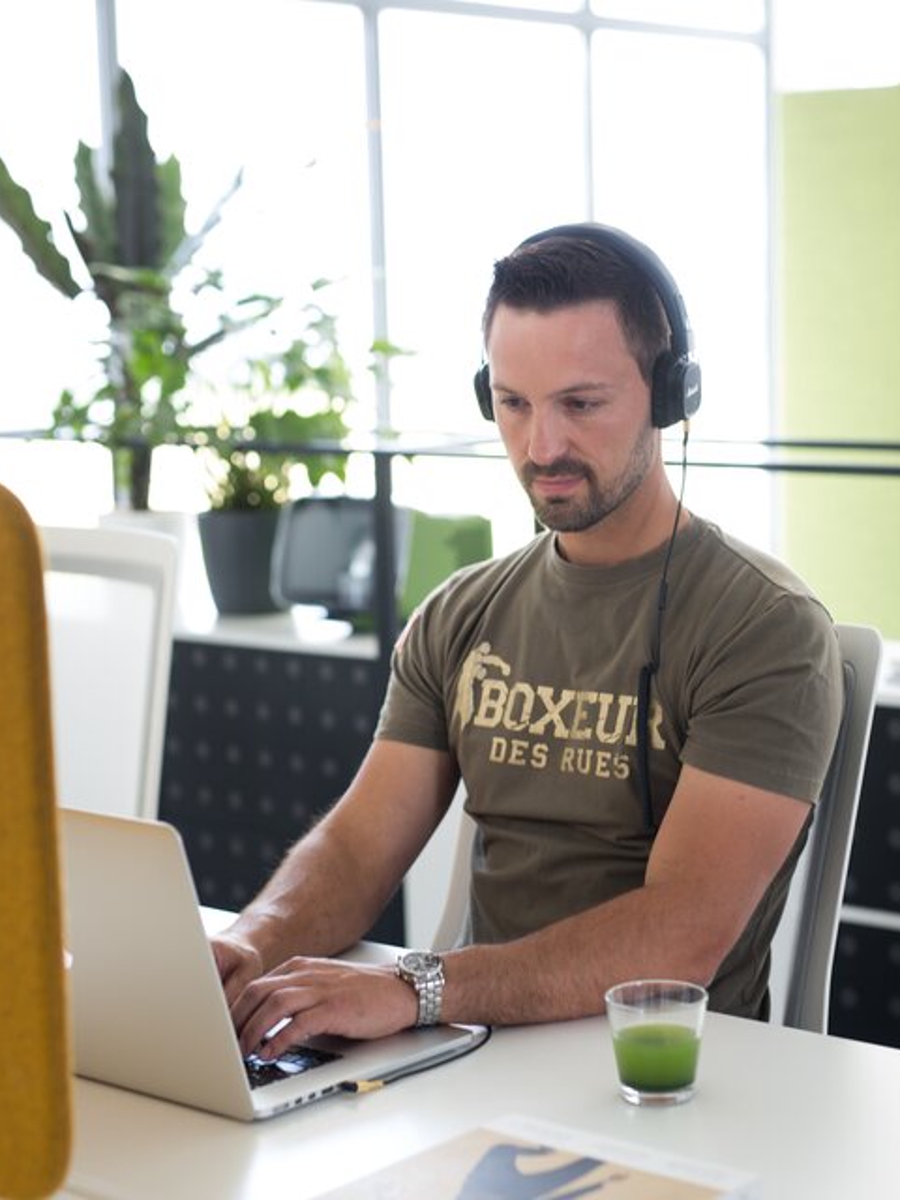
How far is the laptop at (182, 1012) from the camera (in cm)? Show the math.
Edge pixels: (60, 810), (451, 1062)
True size ≈ 29.3 cm
Apparent size = √((451 − 60)² + (1062 − 810)²) = 465 px
Focal length ≈ 2040 px
Distance from the camera = focal length × true size / apparent size = 2040 × 29.3 / 465 = 128.5 cm
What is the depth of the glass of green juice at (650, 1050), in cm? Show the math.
Edge pixels: (656, 980), (656, 1104)
True size ≈ 8.0 cm
Apparent size = 1104 − 980 = 124 px
Distance from the camera = focal length × true size / apparent size = 2040 × 8.0 / 124 = 131.6 cm
